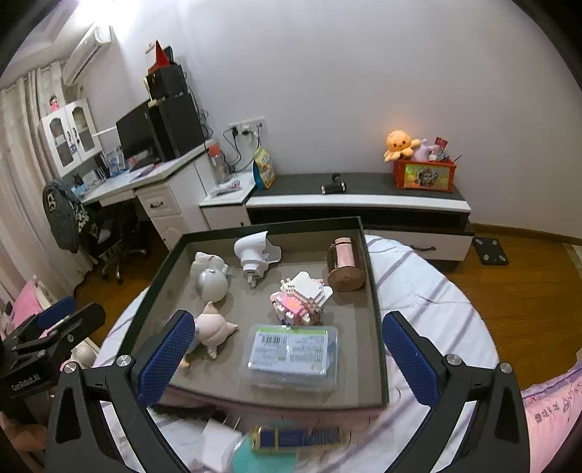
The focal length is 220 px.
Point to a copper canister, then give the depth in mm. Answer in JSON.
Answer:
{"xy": [344, 266], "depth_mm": 242}

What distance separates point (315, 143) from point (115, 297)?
6.136 feet

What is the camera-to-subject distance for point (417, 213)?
92.9 cm

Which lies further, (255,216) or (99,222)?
(99,222)

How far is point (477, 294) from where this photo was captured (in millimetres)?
869

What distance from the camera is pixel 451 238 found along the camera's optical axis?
2.991 ft

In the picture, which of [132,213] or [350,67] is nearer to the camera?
[350,67]

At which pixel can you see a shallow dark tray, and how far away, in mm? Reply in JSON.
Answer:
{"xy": [371, 291], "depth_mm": 214}

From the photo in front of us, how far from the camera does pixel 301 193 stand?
3.773 feet

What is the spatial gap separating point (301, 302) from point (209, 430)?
0.161 metres

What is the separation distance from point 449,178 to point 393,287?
3.362ft

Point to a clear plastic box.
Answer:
[291, 355]

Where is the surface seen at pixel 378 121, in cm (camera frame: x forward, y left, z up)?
(101.0, -50.1, 69.9)

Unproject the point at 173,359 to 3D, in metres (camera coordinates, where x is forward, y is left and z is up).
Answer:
(0.078, 0.048, -0.047)

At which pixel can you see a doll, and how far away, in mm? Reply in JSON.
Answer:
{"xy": [211, 333], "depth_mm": 220}

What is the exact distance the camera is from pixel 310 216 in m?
1.112

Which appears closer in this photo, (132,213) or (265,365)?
(265,365)

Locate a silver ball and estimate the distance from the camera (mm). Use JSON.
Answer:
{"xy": [213, 284], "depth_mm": 268}

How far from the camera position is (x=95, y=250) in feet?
4.454

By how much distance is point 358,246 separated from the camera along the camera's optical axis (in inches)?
10.89

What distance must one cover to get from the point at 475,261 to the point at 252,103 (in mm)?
1658

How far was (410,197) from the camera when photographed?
0.946 m

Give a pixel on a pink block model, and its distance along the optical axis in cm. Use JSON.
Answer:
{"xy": [302, 297], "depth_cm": 21.5}
